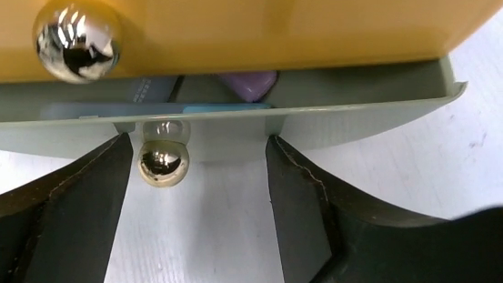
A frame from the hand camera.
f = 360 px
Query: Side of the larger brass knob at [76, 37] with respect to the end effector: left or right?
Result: Left
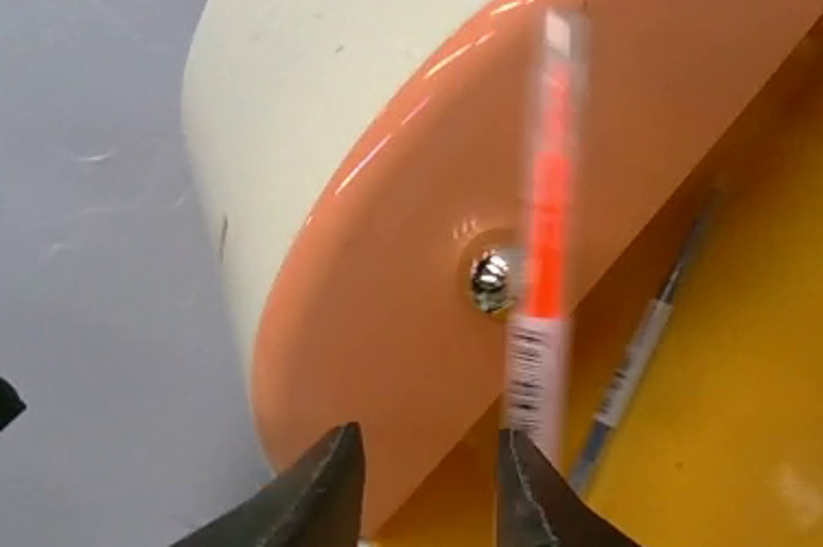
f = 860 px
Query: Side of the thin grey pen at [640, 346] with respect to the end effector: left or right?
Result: Right
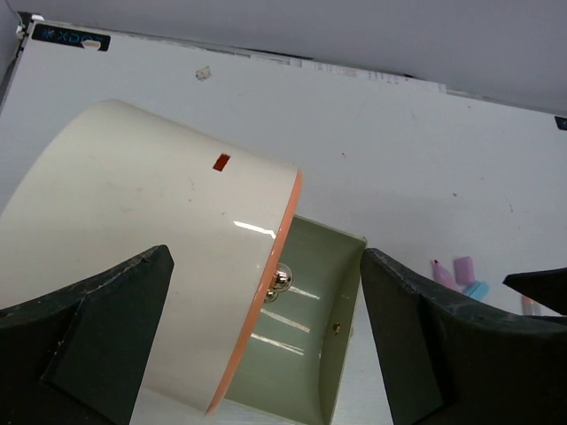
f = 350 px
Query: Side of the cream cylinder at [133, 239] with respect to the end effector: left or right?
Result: Left
